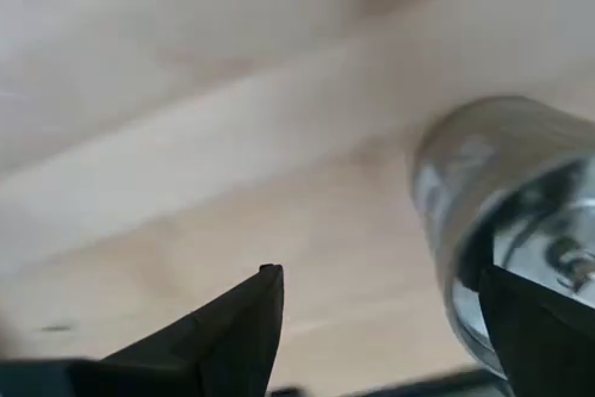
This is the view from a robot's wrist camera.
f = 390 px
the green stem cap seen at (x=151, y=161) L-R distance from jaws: No green stem cap in view
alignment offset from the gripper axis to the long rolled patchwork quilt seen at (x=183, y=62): No long rolled patchwork quilt visible
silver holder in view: 1
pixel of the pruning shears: No pruning shears in this image
